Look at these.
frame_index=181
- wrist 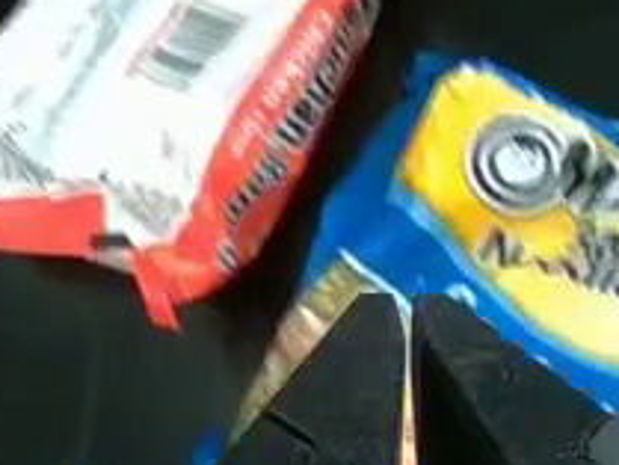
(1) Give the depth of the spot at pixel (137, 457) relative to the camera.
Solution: The spot at pixel (137, 457) sits about 25.7 cm away.
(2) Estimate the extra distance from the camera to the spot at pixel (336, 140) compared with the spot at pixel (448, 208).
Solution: Just about 5.6 cm.
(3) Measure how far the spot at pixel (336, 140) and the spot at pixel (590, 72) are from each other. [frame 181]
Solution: ~7.0 cm
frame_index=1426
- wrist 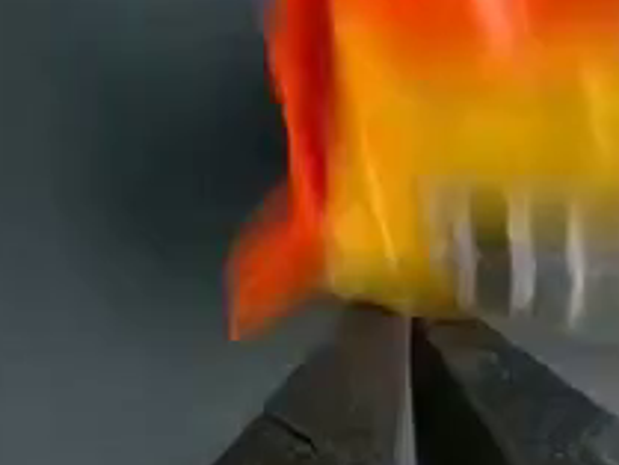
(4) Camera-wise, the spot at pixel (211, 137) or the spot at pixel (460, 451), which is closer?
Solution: The spot at pixel (460, 451) is the nearer one.
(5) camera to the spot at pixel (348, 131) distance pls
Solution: 9.1 cm.
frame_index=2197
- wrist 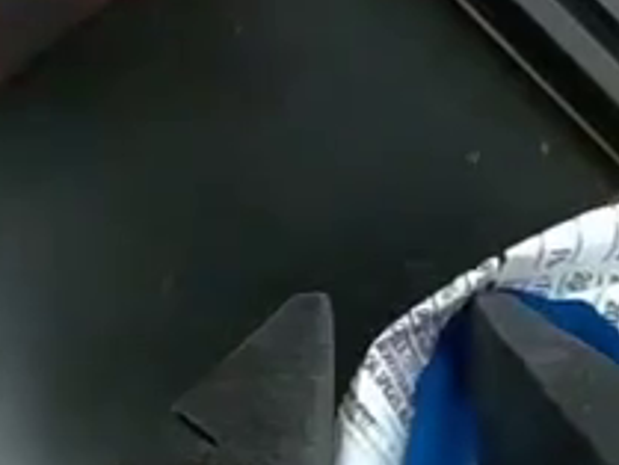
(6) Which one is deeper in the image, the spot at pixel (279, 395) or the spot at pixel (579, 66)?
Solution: The spot at pixel (579, 66) is the farther one.
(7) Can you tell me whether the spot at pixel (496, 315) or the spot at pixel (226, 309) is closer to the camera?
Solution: The spot at pixel (496, 315) is the nearer one.
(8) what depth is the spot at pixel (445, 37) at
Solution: It's roughly 21.0 cm from the lens.
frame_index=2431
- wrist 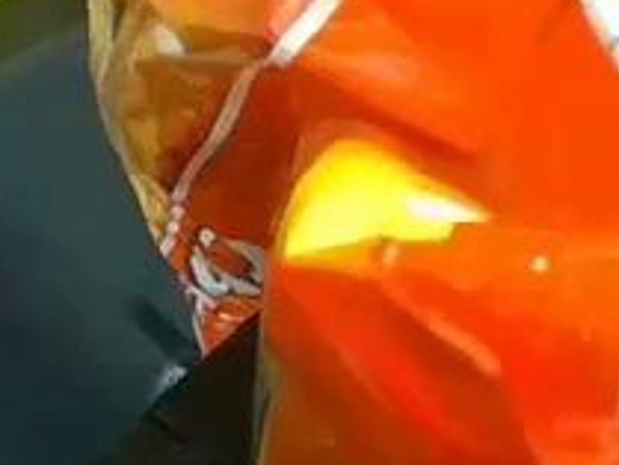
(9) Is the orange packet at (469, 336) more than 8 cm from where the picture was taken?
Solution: No.
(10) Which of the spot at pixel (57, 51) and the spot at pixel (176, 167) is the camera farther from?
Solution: The spot at pixel (57, 51) lies farther out.
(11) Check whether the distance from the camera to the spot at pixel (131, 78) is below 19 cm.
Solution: Yes.
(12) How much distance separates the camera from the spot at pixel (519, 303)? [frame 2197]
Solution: Maybe 10.1 cm.
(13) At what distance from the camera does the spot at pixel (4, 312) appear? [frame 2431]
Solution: It's roughly 17.8 cm from the lens.
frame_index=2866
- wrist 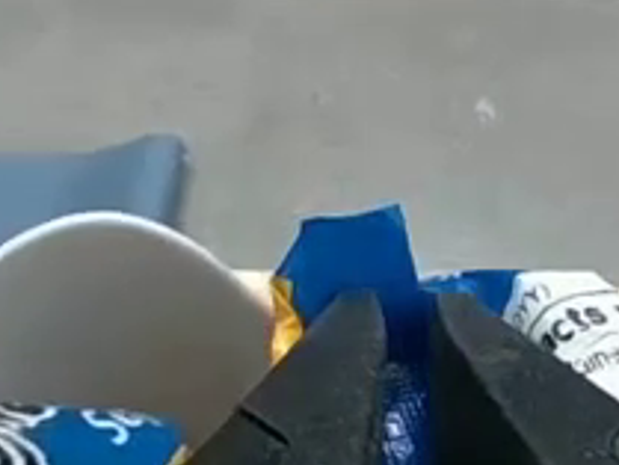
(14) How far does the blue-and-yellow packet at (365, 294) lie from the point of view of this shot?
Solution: Somewhere near 10.0 cm.
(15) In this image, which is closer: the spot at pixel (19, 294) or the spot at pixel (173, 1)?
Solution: The spot at pixel (19, 294), I think.
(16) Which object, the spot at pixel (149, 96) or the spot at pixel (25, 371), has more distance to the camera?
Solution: The spot at pixel (149, 96), I'd say.
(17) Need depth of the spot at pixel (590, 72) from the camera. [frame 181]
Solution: Maybe 23.9 cm.
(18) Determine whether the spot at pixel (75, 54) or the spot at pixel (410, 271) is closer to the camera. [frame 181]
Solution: The closer one is the spot at pixel (410, 271).
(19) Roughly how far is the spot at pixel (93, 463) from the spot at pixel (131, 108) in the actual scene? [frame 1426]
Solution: Roughly 5.1 cm in a straight line.
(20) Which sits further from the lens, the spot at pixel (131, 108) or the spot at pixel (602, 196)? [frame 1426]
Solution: The spot at pixel (131, 108) is deeper.
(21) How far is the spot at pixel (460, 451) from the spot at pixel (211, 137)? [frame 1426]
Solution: I get 5.7 cm.
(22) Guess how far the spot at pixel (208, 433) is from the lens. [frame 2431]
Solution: 7.3 cm, roughly.
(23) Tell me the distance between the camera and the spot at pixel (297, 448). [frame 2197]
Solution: It's 7.1 cm away.
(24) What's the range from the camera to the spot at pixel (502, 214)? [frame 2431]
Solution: Around 6.1 cm.
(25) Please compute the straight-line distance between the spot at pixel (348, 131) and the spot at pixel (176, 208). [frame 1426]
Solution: Estimated: 4.1 cm.
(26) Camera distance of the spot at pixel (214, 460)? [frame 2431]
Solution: 6.9 cm or so.
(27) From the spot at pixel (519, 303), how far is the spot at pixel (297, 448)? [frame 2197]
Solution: About 3.9 cm, straight-line.
